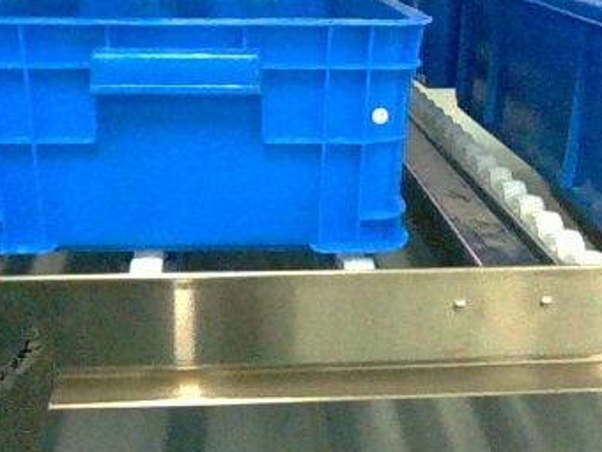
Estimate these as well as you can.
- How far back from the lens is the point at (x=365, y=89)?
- 471 millimeters
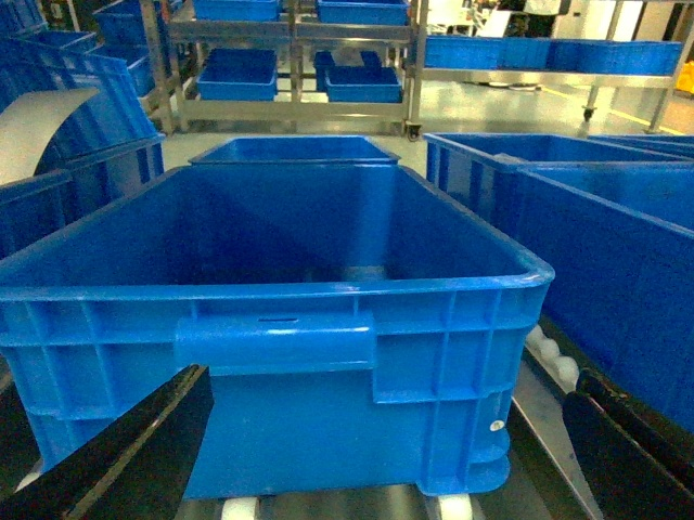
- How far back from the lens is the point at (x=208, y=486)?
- 286 millimeters
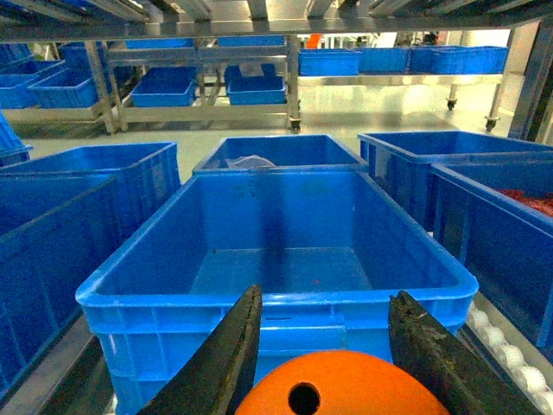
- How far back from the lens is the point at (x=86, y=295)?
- 278 millimeters
